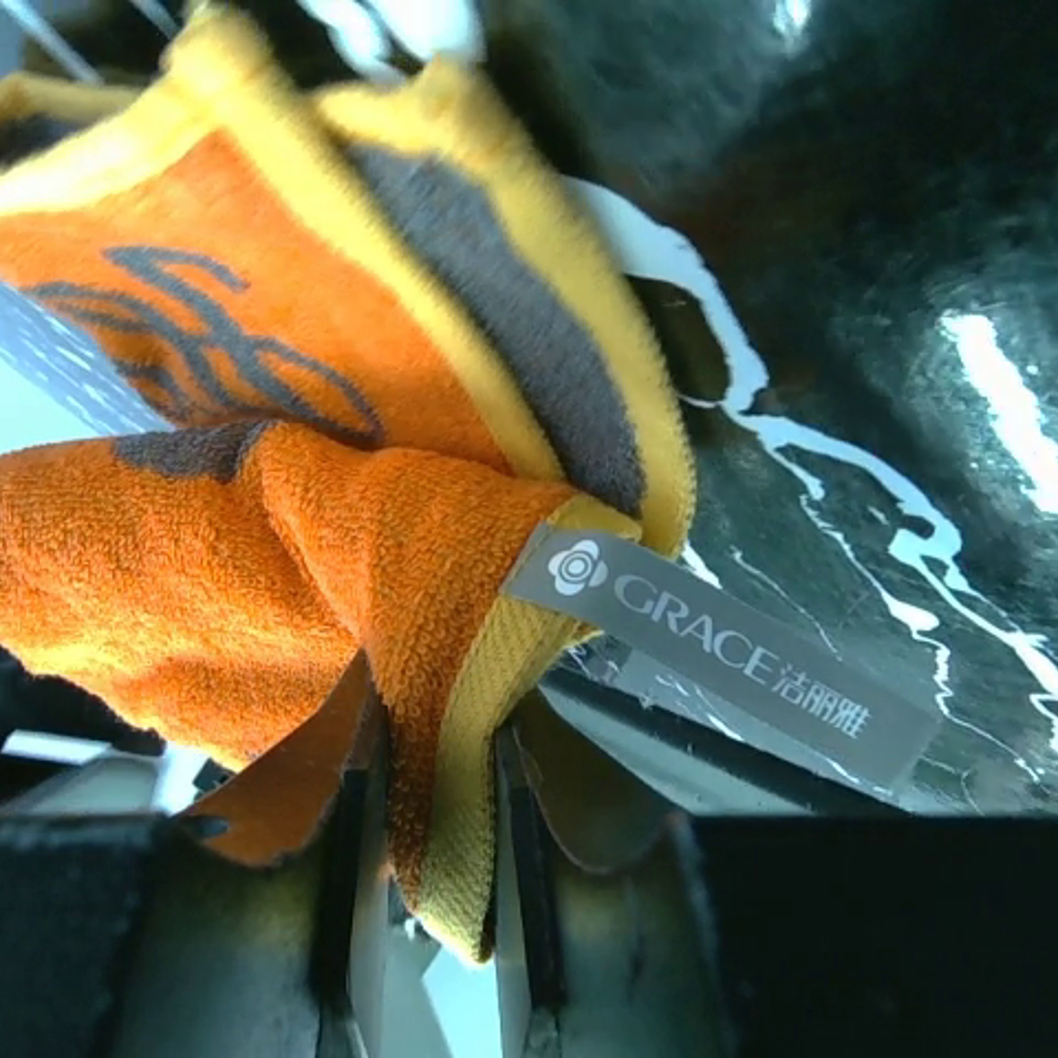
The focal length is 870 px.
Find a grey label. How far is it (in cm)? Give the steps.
Pixel: (600, 578)
Edges: (526, 544), (919, 754)
Size in pixels = √((919 − 526)² + (754 − 544)²) = 446 px
Actual size ≈ 5.7 cm
Depth = focal length × actual size / size in pixels = 870 × 5.7 / 446 = 11.1 cm
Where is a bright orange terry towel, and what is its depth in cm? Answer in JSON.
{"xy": [393, 351], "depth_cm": 11.8}
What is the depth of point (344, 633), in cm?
13.5
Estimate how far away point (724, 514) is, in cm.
12.7
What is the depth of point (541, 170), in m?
0.084
